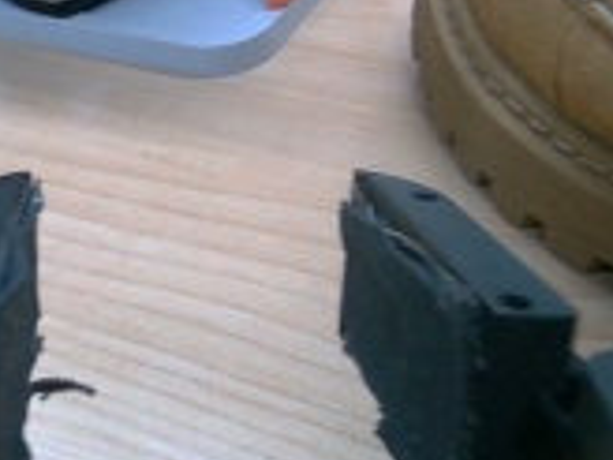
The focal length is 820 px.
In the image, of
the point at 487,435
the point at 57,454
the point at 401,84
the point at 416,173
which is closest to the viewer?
the point at 487,435

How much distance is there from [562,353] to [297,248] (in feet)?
0.470

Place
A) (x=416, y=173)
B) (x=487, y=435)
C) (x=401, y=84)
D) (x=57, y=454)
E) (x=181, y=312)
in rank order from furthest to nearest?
(x=401, y=84) → (x=416, y=173) → (x=181, y=312) → (x=57, y=454) → (x=487, y=435)

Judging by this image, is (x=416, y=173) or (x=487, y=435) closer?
(x=487, y=435)

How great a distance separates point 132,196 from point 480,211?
0.313 feet

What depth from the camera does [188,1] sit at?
29.9 cm

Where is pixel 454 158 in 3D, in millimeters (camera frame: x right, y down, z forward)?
(40, -20, 242)

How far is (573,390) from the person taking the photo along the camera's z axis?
79 mm

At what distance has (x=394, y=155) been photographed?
0.246 metres

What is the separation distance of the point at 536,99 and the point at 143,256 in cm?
10.4

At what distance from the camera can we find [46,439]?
0.581ft

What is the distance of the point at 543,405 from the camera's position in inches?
3.13

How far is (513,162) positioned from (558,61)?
0.029 meters

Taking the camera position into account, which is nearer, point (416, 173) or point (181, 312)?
point (181, 312)

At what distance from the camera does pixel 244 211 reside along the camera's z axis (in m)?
0.230

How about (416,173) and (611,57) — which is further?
(416,173)

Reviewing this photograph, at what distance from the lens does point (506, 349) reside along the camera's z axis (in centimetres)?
7.8

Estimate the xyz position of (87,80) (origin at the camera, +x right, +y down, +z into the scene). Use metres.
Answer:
(-0.078, -0.054, 0.281)

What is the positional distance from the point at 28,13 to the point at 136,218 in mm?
119

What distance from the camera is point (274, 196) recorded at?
23.5 centimetres

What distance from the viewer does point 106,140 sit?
256mm

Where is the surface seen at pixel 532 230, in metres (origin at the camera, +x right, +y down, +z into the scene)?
(0.055, 0.000, 0.222)

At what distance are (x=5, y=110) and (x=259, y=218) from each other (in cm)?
10.7
